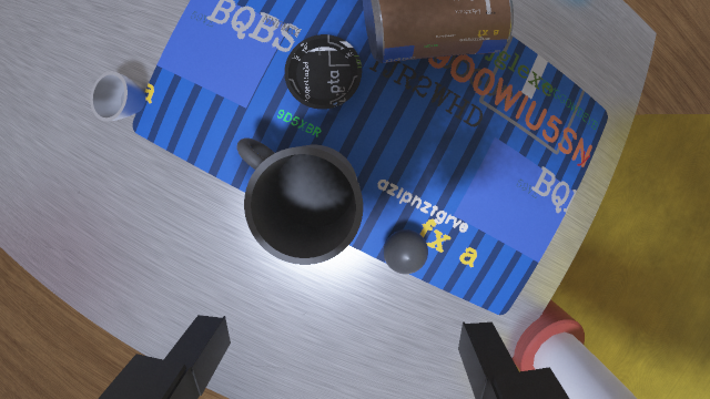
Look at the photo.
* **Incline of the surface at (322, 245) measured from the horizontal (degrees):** 90
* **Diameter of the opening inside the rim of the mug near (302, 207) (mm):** 70
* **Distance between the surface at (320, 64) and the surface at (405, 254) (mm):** 179
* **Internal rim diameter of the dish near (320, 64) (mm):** 60
